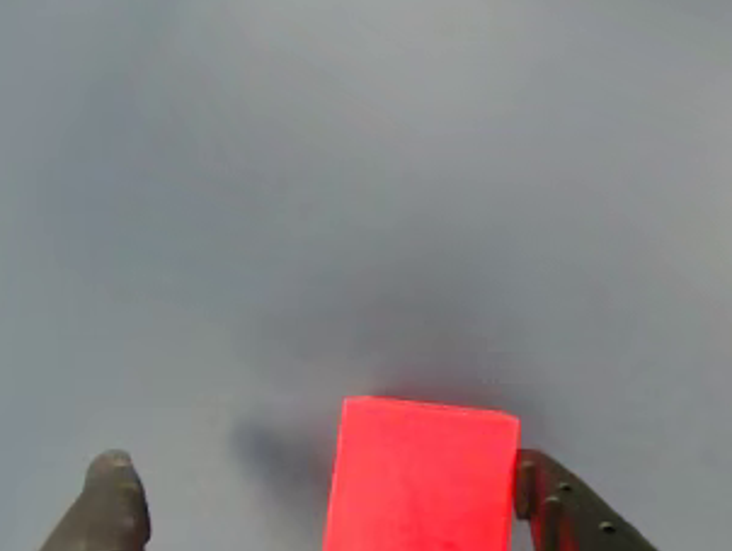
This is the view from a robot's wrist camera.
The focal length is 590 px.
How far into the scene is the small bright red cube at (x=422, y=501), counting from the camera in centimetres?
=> 12.2
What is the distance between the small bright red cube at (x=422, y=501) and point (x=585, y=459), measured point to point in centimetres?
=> 5.4
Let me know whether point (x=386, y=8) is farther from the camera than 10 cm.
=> Yes.
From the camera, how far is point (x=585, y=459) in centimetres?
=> 15.2
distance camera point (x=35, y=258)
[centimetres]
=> 16.9
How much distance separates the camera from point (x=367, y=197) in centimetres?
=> 16.6
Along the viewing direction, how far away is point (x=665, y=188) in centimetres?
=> 16.1
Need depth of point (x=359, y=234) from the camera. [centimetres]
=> 16.5
